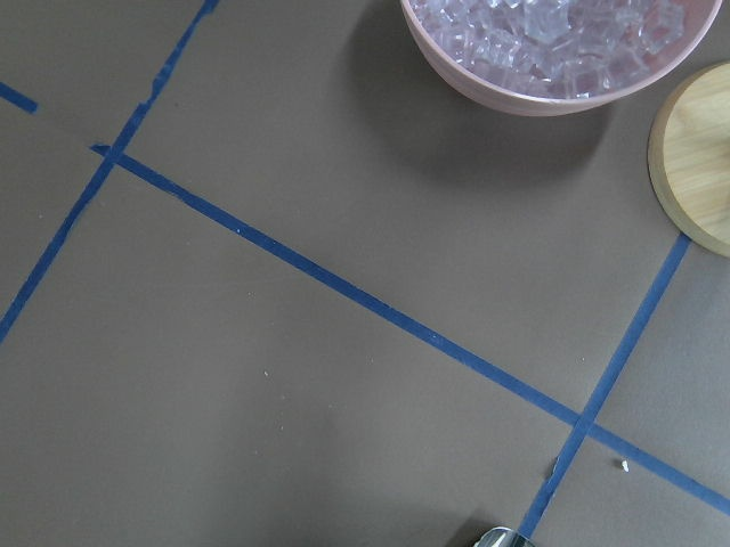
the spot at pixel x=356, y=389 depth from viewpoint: 38.0 cm
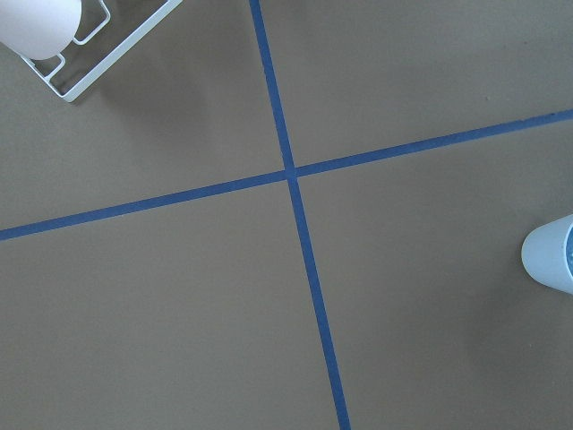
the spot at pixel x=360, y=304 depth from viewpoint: 39.8 cm
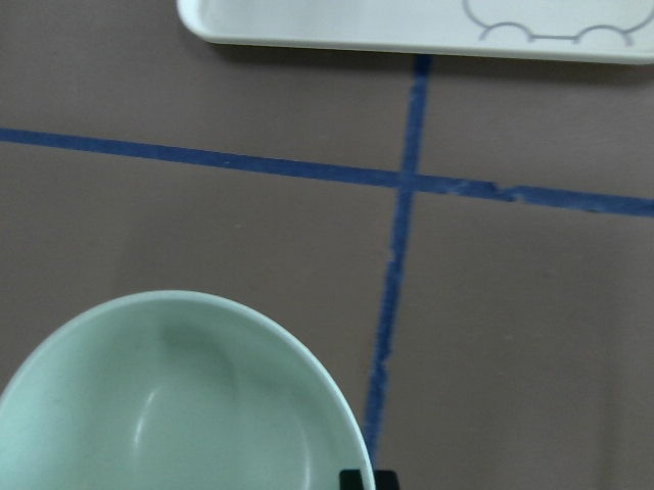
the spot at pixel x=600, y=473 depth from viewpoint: 22.8 cm
